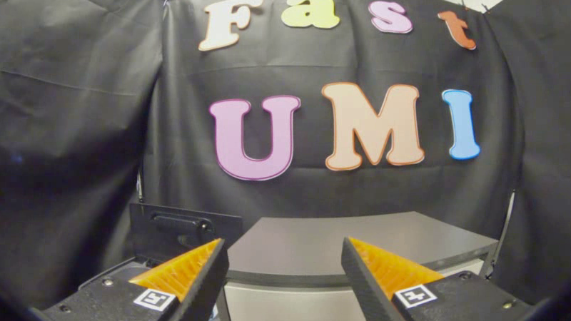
- Estimate the distance between the camera and the spot at pixel (454, 18). In centimeters, please.
= 68.3
- Say whether the black upright panel at (182, 228) is located less than 40cm from the camera that shot this. (yes/no)
= no
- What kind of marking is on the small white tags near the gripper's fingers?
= Black-and-white square fiducial patterns
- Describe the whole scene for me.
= Two gripper fingers with orange ridged inner parts reach in from the bottom corners toward a flat grey surface on top of a pale base. Behind it hangs a dark, wrinkled cloth with big colourful letters on it. The letters spell "Fast" along the top and "UMI" below.
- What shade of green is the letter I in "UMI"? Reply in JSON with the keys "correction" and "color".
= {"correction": "The letter I is not green", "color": "blue"}
- Any idea how far the black upright panel at (182, 228) is from the spot at pixel (161, 197) in centimeters?
= 26.7
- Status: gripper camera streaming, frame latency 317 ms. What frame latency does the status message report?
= 317 ms
- How far is the spot at pixel (297, 178) to the spot at pixel (472, 211) in centimeters?
= 66.1
